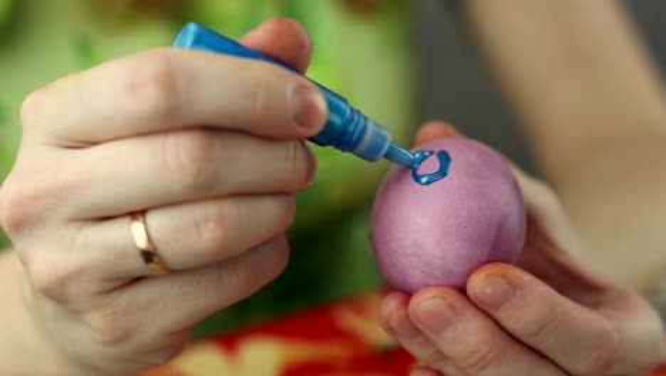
So how far away from us is the blue pen body in this picture? In inches, please. Roughly is fine. Say it as you would aloud.
thirteen inches
Which is farther from the spot the photo was taken from, point (7, 269) or point (134, 164)?
point (7, 269)
Given 20 inches, is the gold ring nearer the camera than that? Yes or no?
yes
How far do you reckon the pink egg located at (447, 218) is from the gold ring located at (147, 244)? In inches, please. Roughly is fine. Say it as you would aloud.
four inches
Depth estimate for the pink egg, please. In inches, please. Roughly is fine. Say it as you would aloud.
fifteen inches
How far does point (238, 288) lie from the point of view of this shot? In inches, please. Roughly is fine. Say it as you would aloud.
fourteen inches
camera to point (225, 277) distance pls
In inches, please. Roughly is fine. Say it as you would aloud.
fourteen inches
Estimate the distance that separates point (134, 164) and the blue pen body located at (339, 108). In inches, please. Roughly is fine. Say it as you would aloud.
two inches
